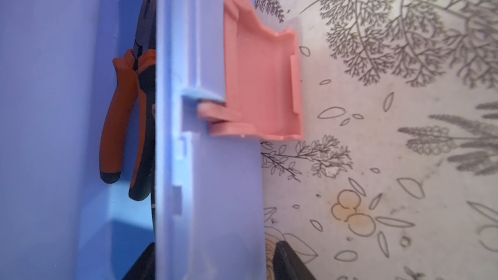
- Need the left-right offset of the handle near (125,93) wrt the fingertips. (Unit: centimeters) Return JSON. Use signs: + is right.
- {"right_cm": -5.9}
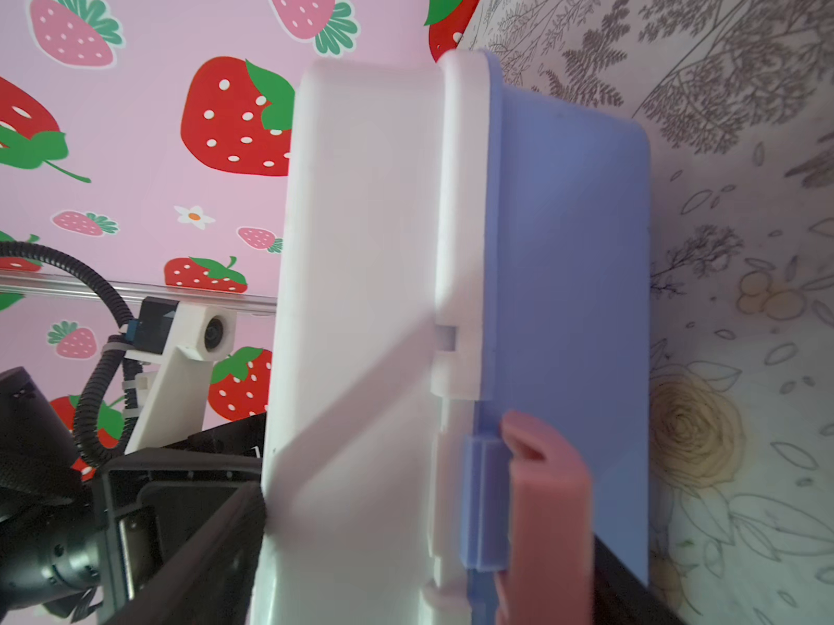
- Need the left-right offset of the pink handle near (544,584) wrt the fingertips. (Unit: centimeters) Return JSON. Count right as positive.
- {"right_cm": 2.6}
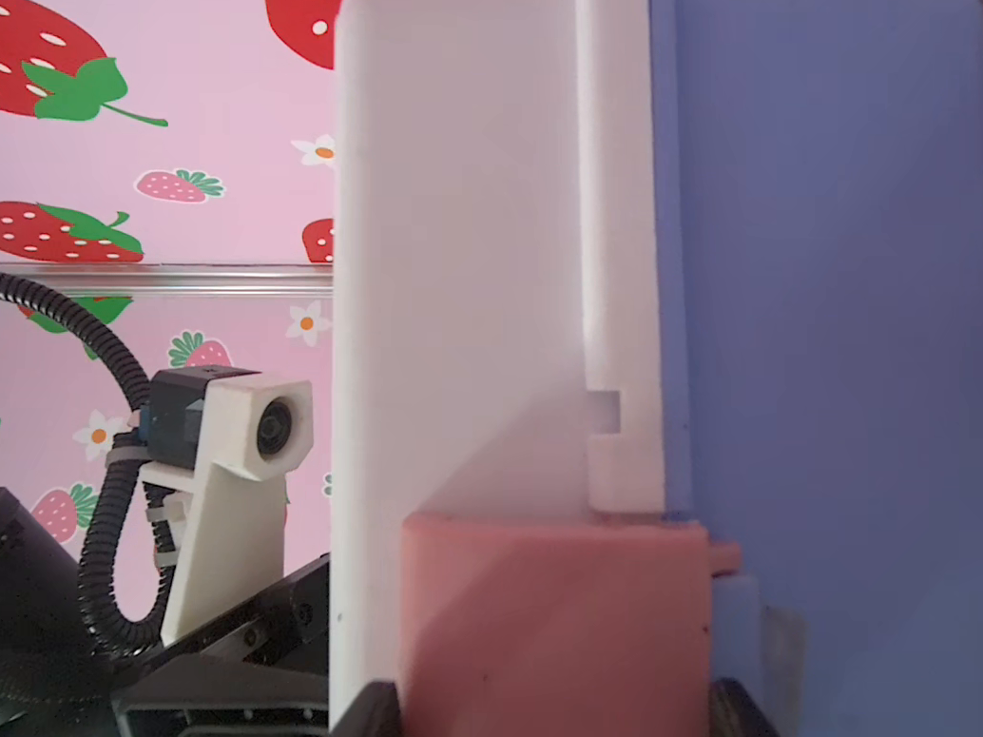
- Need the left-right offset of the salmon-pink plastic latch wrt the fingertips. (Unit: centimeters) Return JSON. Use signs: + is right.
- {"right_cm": 0.1}
